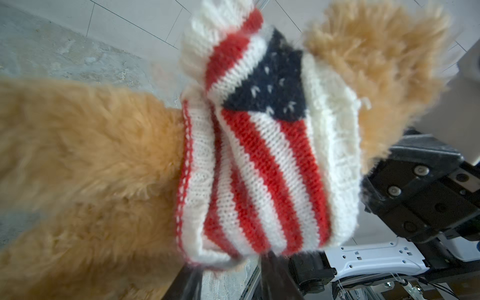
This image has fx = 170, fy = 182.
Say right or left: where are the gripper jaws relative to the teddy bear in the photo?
right
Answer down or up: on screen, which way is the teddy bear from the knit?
down
